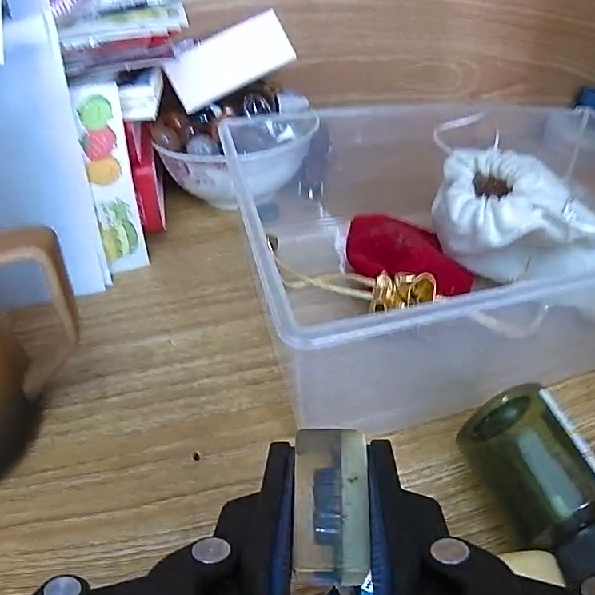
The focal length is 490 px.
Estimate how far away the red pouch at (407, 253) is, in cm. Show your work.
Physical size ≈ 6.4 cm
Edge pixels: (347, 239), (465, 268)
Size in the image = √((465 − 347)² + (268 − 239)²) = 122 px
Depth = focal length × physical size / size in the image = 490 × 6.4 / 122 = 25.7 cm
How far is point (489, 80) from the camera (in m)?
0.374
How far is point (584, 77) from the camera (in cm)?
39.2
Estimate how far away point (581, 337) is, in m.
0.191
